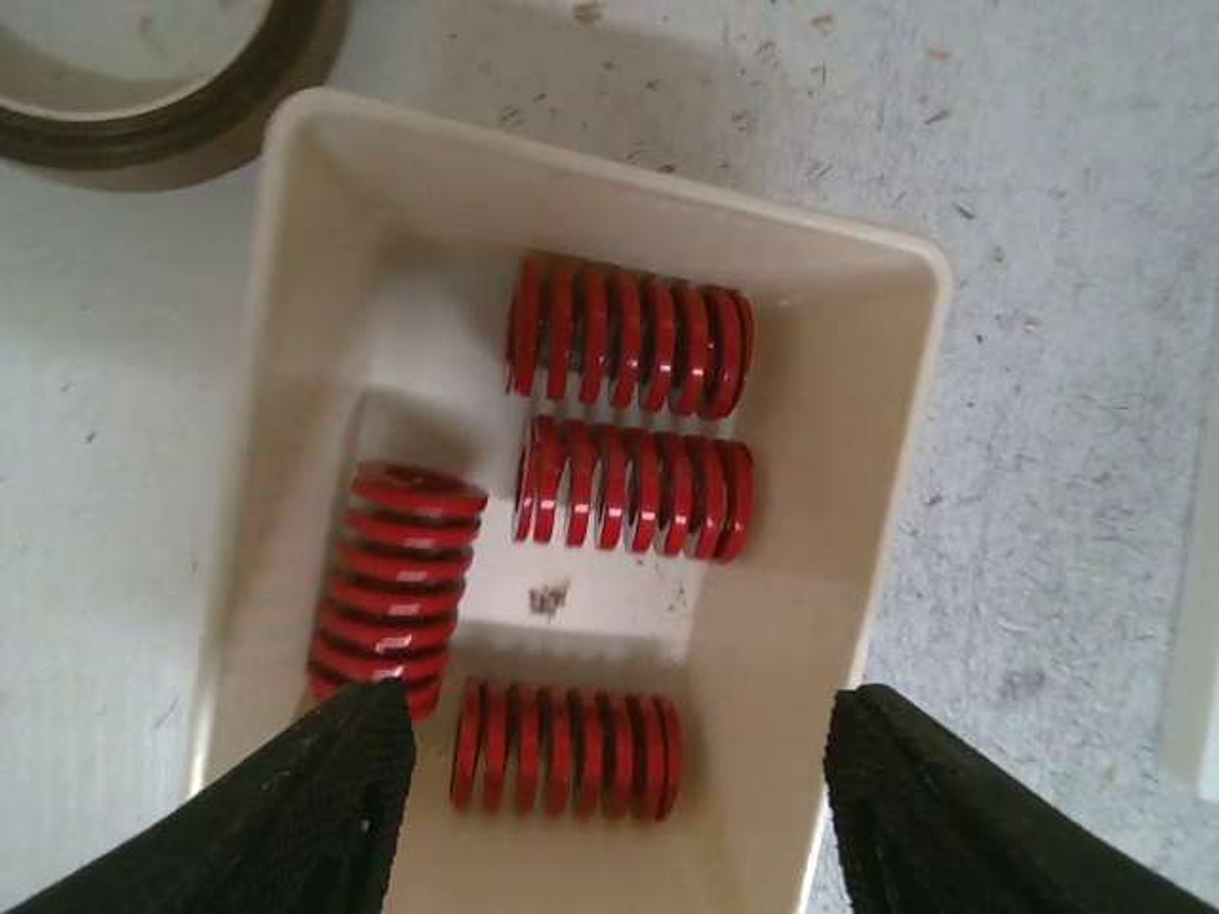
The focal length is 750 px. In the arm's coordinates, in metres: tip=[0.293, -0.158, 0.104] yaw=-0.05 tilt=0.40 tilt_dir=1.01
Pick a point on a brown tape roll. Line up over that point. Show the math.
Brown tape roll: pixel (183, 141)
Spot straight below the gripper: (554, 562)
Error right in the picture ≈ -0.075 m
Error up in the picture ≈ 0.093 m
Picture right, in the arm's axes = (cos(yaw), sin(yaw)) = (cos(-0.05), sin(-0.05)) = (0.999, -0.050)
Picture up, in the arm's axes = (-sin(yaw), cos(yaw)) = (0.050, 0.999)
Move = error right · picture right + error up · picture up = -0.075 · (0.999, -0.050) + 0.093 · (0.050, 0.999) = (-0.070, 0.097) m
New position = tip + move = (0.293, -0.158) + (-0.070, 0.097) = (0.223, -0.061) m
Length of the move = √((-0.070)² + 0.097²) = 0.120 m
Lined up before the move (within 0.02 m)? 0.120 ≥ 0.02, so no
